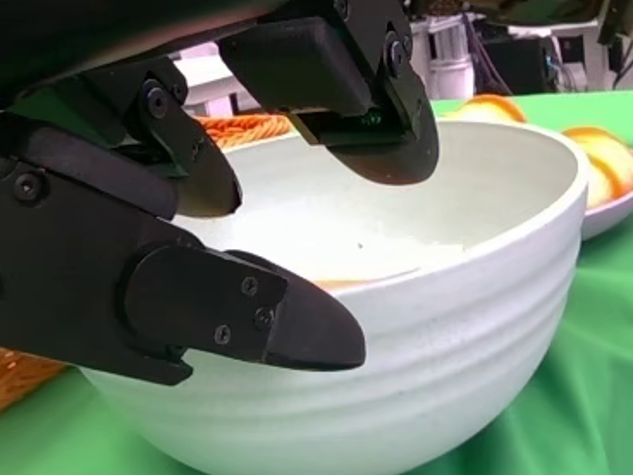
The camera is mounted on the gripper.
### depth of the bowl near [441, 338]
176 mm.

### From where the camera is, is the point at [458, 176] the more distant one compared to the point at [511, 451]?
Yes.

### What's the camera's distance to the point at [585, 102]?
676 mm.

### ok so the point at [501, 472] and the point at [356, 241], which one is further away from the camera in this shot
The point at [356, 241].

